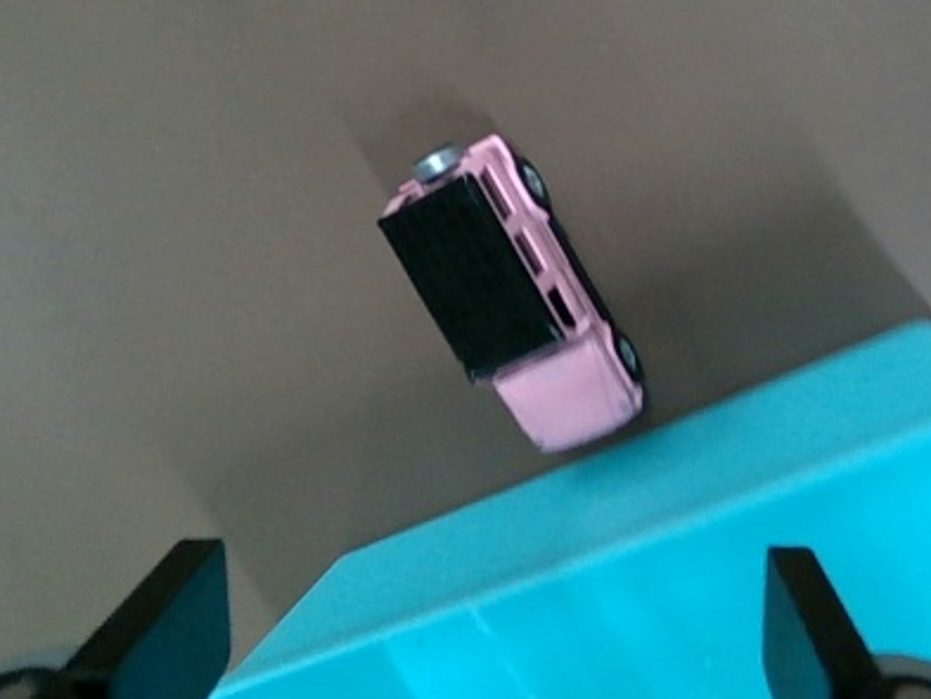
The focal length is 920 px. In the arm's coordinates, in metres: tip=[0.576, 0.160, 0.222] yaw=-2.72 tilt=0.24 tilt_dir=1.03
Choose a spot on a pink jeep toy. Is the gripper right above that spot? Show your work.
Pink jeep toy: at (472, 228)
Where the gripper would land: (636, 247)
Error right in the image ≈ -0.054 m
Error up in the image ≈ 0.018 m
Image right, in the arm's axes = (cos(yaw), sin(yaw)) = (cos(-2.72), sin(-2.72)) = (-0.912, -0.409)
Image up, in the arm's axes = (-sin(yaw), cos(yaw)) = (0.409, -0.912)
Move = error right × image right + error up × image up = -0.054 × (-0.912, -0.409) + 0.018 × (0.409, -0.912) = (0.057, 0.006) m
Target = tip + move = (0.576, 0.160) + (0.057, 0.006) = (0.633, 0.166) m
Length of the move = √(0.057² + 0.006²) = 0.057 m
Lined up (within 0.02 m)? 0.057 ≥ 0.02, so no
